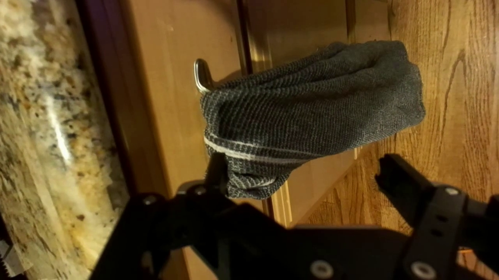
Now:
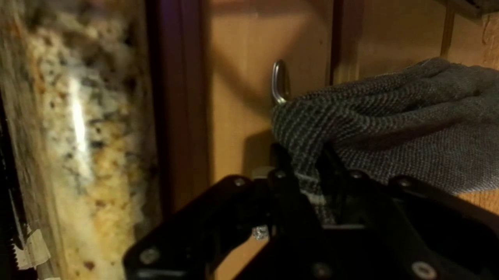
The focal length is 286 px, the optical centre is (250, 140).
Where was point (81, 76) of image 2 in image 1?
[53, 93]
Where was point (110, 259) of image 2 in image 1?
[95, 211]
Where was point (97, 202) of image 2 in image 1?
[78, 173]
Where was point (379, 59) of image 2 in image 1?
[288, 45]
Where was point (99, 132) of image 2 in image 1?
[72, 127]
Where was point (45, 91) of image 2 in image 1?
[30, 106]
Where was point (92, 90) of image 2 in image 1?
[62, 101]
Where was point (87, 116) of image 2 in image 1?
[62, 118]
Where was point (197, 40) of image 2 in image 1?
[129, 55]
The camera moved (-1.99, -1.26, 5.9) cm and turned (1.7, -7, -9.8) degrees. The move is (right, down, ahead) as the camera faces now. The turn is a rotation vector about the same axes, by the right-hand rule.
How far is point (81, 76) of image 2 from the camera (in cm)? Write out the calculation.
In image 1: (53, 93)
Lens distortion: small
With the camera's turn undone = (53, 93) rotated by (-1.7, 7, 9.8) degrees = (111, 77)
Parallax in x = 111 - 81 = 30 px
Pixels from centre = 111 - 250 = -139 px
Depth = (focal length · move right - pixels from centre · move ahead) / parallax = (286 · (-1.99) - (-139) · 5.9) / 30 = (-569.14 - (-820.1)) / 30 = 250.96 / 30 = 8.4 cm
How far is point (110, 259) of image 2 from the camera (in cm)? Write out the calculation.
In image 1: (95, 211)
Lens distortion: small
With the camera's turn undone = (95, 211) rotated by (-1.7, 7, 9.8) degrees = (127, 192)
Parallax in y = 192 - 259 = -67 px
Pixels from centre = 192 - 140 = 52 px
Depth = (focal length · move down - pixels from centre · move ahead) / parallax = (286 · (-1.26) - 52 · 5.9) / (-67) = (-360.36 - 306.8) / (-67) = -667.16 / (-67) = 10.0 cm
